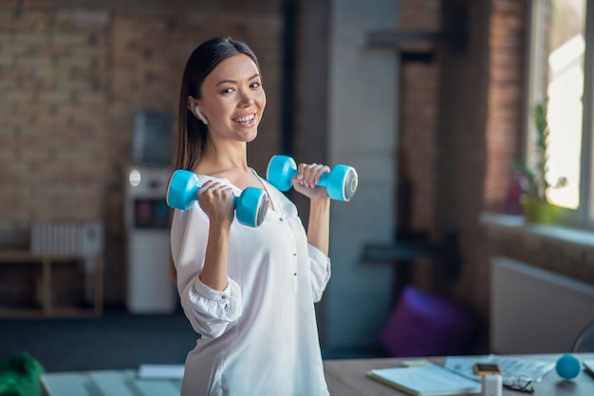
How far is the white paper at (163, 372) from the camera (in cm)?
351.0
